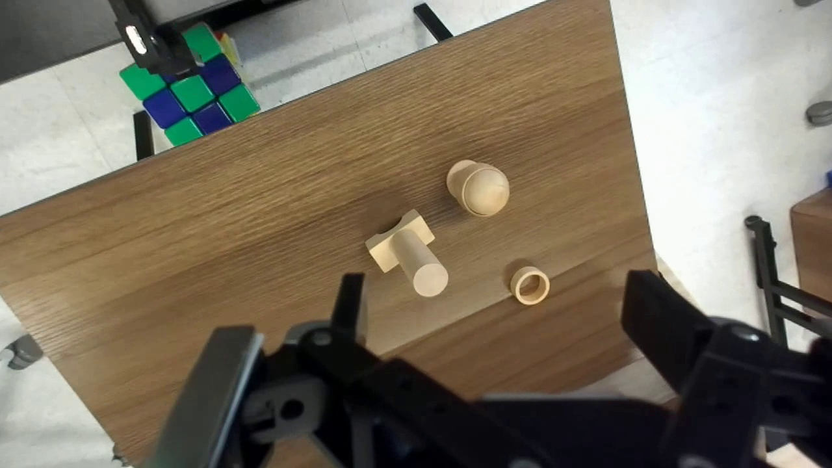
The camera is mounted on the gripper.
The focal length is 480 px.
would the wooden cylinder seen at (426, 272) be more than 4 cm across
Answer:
no
